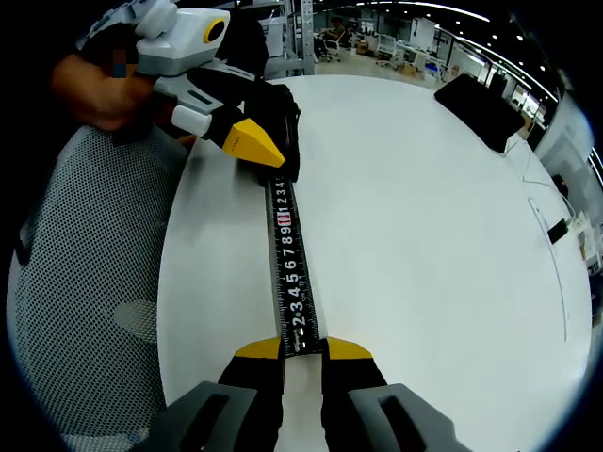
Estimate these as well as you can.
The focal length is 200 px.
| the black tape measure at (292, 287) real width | 2.2 cm. |
